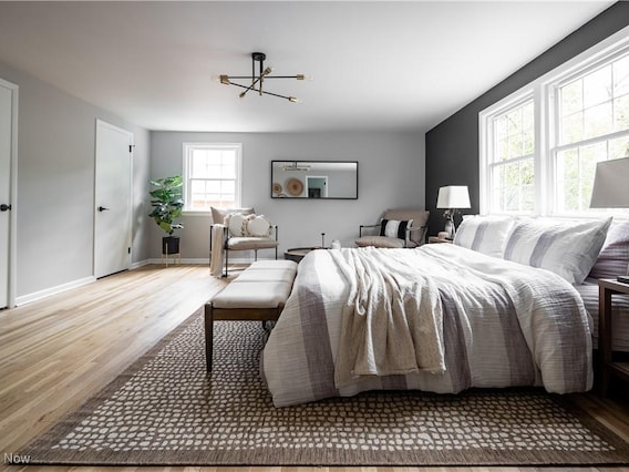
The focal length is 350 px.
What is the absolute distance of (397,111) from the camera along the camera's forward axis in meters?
4.93

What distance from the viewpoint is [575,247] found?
6.77 ft

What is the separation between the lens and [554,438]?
142 centimetres

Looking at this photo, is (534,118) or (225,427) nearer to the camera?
(225,427)

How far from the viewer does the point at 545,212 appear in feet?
10.2

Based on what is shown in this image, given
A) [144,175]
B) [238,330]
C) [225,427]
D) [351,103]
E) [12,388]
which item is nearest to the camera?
[225,427]

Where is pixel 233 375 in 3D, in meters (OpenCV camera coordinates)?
(-0.47, 0.80, 2.02)

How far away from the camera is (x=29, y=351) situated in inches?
93.5

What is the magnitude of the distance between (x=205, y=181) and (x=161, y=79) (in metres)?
2.71

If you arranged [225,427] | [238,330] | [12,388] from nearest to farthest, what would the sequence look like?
[225,427] → [12,388] → [238,330]

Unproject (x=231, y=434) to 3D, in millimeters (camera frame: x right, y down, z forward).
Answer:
(-346, 838, 1474)

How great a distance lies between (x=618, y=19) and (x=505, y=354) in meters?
2.43

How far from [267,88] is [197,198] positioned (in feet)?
10.1

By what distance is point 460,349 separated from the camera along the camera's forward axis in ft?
5.59

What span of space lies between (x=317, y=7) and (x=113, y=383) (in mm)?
2720

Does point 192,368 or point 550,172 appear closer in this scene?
point 192,368

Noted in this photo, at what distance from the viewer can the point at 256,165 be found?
6.39m

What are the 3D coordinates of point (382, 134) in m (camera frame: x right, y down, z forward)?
(1.25, -1.86, 6.34)

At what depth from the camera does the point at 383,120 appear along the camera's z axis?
5.41 metres

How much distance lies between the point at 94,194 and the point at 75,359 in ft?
10.4

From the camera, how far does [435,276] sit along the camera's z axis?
2.06 m

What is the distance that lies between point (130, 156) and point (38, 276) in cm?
247
